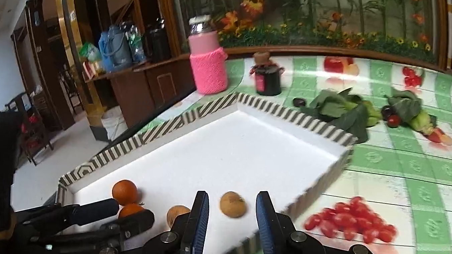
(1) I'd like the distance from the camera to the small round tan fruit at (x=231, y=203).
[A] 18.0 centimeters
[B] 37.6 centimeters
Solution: A
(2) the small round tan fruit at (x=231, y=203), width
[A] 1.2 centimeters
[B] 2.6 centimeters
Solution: B
